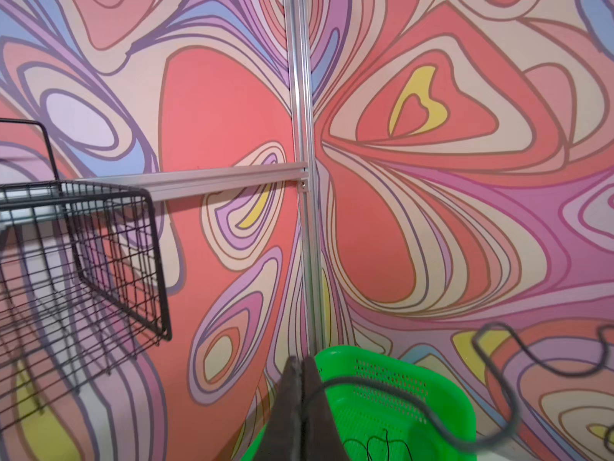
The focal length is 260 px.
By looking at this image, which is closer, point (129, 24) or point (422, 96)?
point (129, 24)

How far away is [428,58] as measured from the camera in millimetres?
411

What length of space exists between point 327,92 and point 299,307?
44.4 cm

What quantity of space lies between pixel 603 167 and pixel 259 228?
1.622 feet

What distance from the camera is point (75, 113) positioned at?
0.838 feet

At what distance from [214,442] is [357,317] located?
0.35 metres

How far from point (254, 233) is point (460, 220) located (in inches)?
14.02

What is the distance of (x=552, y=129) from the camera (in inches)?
14.04

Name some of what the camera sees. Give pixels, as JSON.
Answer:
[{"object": "cable", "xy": [386, 388]}]

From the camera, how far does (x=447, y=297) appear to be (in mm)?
478

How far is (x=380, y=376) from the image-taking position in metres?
0.51

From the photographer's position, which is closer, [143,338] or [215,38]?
[143,338]

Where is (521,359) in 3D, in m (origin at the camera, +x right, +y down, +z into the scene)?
(0.352, 0.199, 0.441)

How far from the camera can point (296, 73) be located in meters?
0.52

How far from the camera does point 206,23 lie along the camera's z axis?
37.0 centimetres

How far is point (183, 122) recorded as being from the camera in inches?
13.83

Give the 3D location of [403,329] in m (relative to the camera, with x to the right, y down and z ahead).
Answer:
(0.198, 0.190, 0.540)

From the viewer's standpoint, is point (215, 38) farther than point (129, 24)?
Yes
